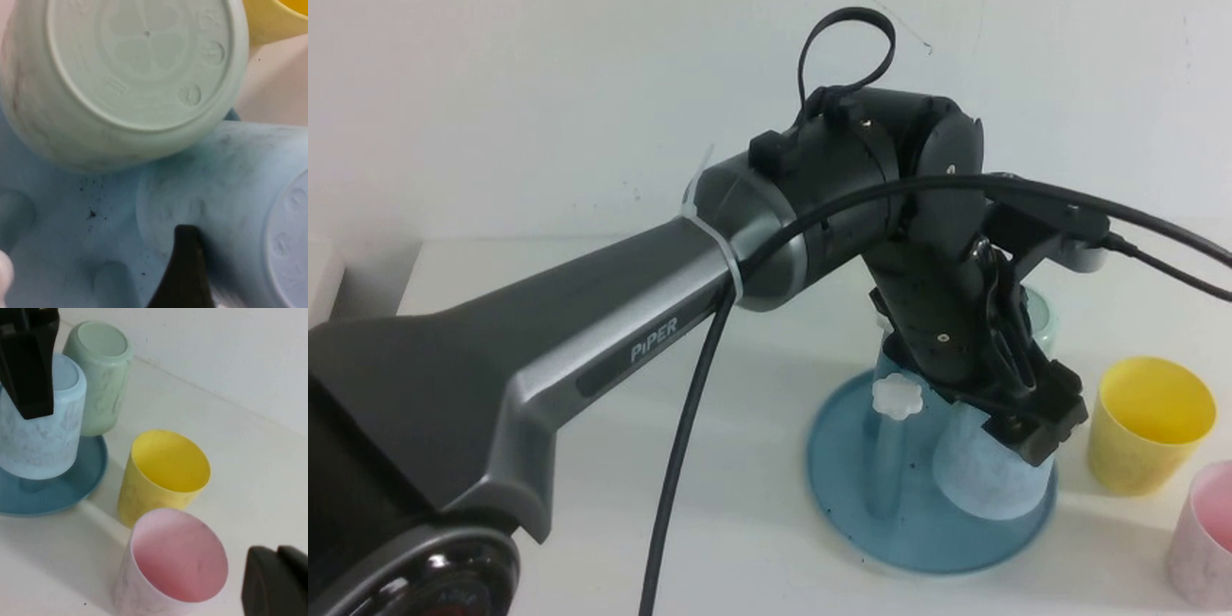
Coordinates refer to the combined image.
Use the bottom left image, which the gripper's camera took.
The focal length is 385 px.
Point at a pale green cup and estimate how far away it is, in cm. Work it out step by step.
Position in the image: (102, 379)
Endpoints: (90, 321), (114, 426)
Apparent size = sqrt((114 - 90)^2 + (426 - 321)^2) = 108 px
Real size ≈ 9.8 cm
Depth = focal length * real size / apparent size = 385 * 9.8 / 108 = 34.9 cm
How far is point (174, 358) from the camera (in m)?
0.573
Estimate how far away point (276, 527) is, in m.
0.436
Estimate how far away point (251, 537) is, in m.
0.416
